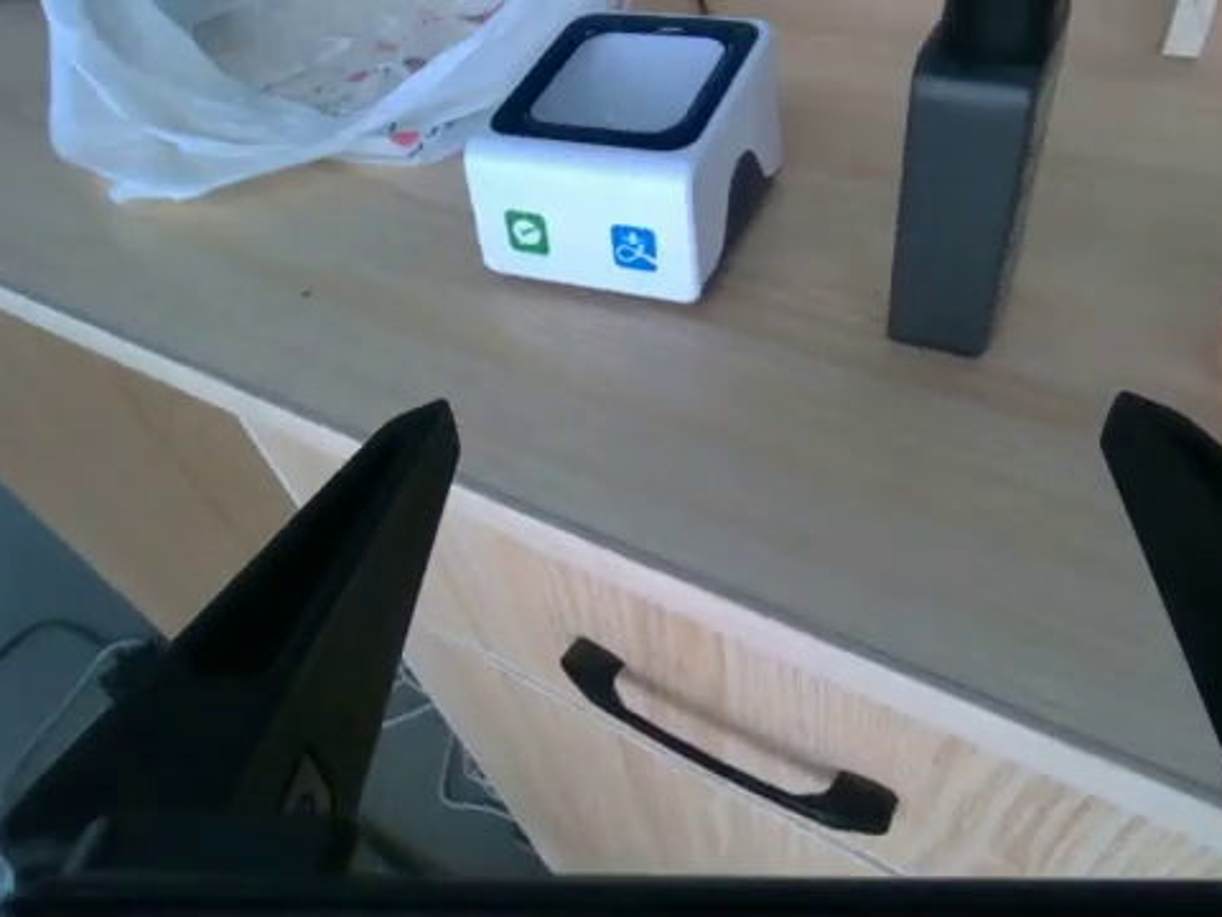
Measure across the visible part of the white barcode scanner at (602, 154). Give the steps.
Actual span ≈ 13.2 cm
Opposite edges: (469, 146), (780, 165)
Span in the image = √((780 − 469)² + (165 − 146)²) = 312 px
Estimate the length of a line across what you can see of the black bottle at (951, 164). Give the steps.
Actual span ≈ 3.6 cm
Opposite edges: (904, 154), (1029, 181)
Span in the image = √((1029 − 904)² + (181 − 154)²) = 128 px
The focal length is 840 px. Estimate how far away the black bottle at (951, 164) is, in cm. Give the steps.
Distance = focal length × actual span ÷ span in the image = 840 × 3.6 ÷ 128 = 23.6 cm
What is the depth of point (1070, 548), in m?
0.259
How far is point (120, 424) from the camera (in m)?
1.108
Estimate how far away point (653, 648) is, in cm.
29.9
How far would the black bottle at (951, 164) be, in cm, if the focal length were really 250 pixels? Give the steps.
Distance = focal length × actual span ÷ span in the image = 250 × 3.6 ÷ 128 = 7.0 cm
